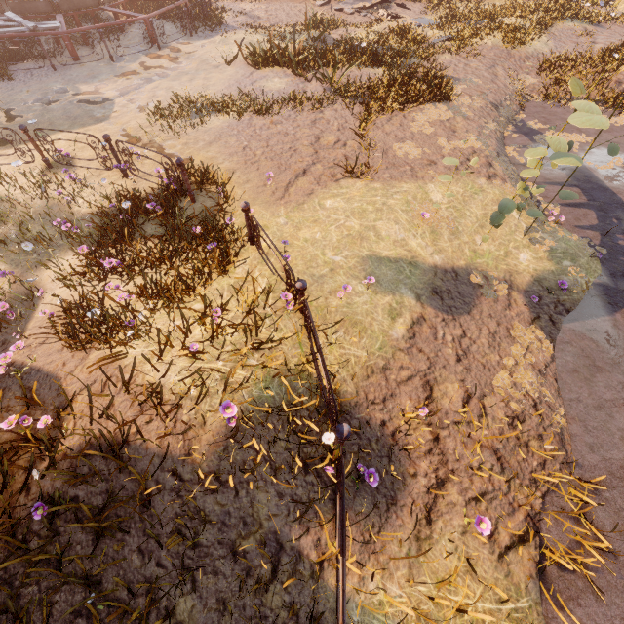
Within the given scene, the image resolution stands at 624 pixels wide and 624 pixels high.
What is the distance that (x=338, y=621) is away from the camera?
2.70 m

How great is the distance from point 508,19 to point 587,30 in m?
3.63

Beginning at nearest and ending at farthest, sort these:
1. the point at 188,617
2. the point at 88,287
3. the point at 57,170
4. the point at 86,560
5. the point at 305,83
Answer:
1. the point at 188,617
2. the point at 86,560
3. the point at 88,287
4. the point at 57,170
5. the point at 305,83

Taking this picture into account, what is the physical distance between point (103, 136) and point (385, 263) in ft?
20.9

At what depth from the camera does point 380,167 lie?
7.60m

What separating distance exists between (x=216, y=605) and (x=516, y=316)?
5836 millimetres

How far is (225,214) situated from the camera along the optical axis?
6.47 m

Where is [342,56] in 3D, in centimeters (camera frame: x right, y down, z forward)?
(116, -967, 1179)

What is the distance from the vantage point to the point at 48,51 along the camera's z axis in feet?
42.4

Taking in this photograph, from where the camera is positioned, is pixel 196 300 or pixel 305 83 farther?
pixel 305 83

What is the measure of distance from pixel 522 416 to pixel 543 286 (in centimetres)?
289

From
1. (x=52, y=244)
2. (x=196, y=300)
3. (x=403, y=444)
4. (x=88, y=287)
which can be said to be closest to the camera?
(x=403, y=444)

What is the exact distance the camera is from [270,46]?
1081cm

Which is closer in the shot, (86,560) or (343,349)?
(86,560)

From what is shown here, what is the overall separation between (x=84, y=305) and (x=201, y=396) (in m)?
2.83

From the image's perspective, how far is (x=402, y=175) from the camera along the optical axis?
7383mm

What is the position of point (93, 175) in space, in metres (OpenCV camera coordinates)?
(-4.92, -3.08, 7.01)

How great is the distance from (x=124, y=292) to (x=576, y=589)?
7149 mm

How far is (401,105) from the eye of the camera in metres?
9.52

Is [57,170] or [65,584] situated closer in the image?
[65,584]

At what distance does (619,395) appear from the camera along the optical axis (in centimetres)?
482

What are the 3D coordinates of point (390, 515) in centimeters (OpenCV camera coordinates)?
(95, 245, 377)

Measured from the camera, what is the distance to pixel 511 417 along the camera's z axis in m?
4.44
